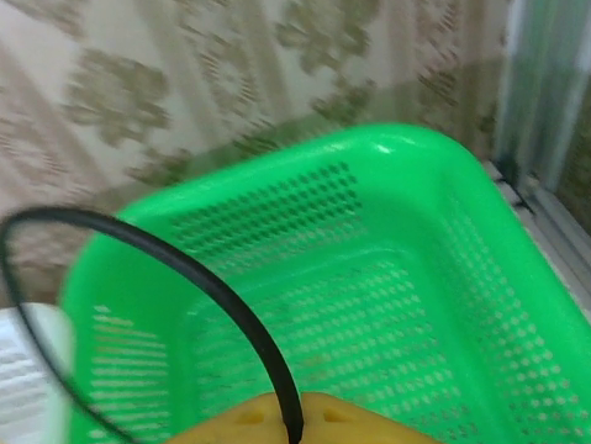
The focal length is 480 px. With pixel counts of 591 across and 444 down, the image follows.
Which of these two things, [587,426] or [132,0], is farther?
[132,0]

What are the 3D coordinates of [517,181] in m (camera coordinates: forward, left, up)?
(0.425, -0.194, 0.035)

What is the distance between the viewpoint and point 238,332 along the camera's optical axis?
14.12 inches

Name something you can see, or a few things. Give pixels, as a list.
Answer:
- thin black cable [177,257]

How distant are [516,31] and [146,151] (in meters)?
0.271

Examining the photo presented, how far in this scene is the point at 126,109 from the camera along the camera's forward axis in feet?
1.017

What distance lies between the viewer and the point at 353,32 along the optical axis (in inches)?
12.30

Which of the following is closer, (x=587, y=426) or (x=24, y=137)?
(x=587, y=426)

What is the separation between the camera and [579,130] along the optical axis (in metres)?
0.366

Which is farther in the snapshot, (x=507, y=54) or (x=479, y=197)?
(x=507, y=54)

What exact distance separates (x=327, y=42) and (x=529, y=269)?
7.24 inches

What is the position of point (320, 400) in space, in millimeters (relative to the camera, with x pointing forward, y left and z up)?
(85, -4, -32)

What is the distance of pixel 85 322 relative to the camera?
11.29 inches

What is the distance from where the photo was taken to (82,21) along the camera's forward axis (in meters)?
0.264

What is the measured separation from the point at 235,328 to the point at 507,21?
0.293 metres

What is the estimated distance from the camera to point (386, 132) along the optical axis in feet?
1.041

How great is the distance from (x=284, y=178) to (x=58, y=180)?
15.9 cm

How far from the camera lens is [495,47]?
35.0 centimetres
